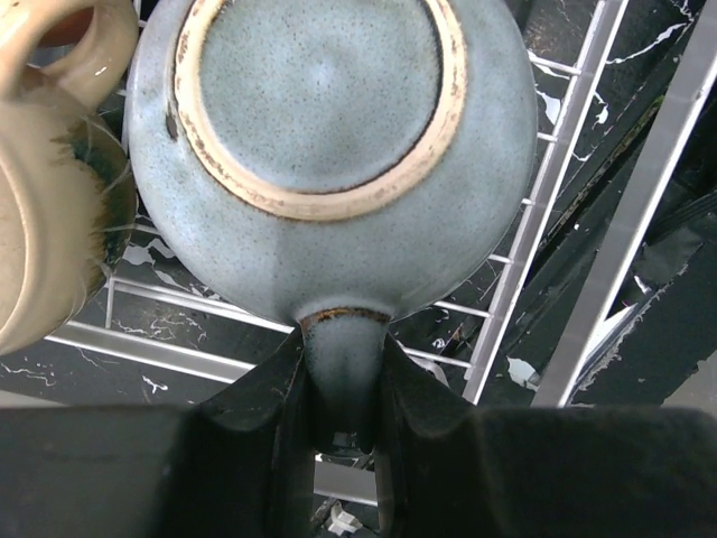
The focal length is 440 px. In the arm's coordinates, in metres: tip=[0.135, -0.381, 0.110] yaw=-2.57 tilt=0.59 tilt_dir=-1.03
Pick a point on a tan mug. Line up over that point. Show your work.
Tan mug: at (68, 195)
Going straight down, the gripper lands at: (344, 327)
Gap right in the image: about -0.080 m
Gap up in the image: about 0.046 m
Image right, in the arm's axes = (cos(yaw), sin(yaw)) = (cos(-2.57), sin(-2.57)) = (-0.841, -0.541)
Image up, in the arm's axes = (-sin(yaw), cos(yaw)) = (0.541, -0.841)
Move = gap right * image right + gap up * image up = -0.080 * (-0.841, -0.541) + 0.046 * (0.541, -0.841) = (0.092, 0.005) m
New position = tip + move = (0.135, -0.381) + (0.092, 0.005) = (0.227, -0.376) m
Length of the move = sqrt(0.092^2 + 0.005^2) = 0.092 m
Lined up already (within 0.02 m)? 0.092 >= 0.02, so no
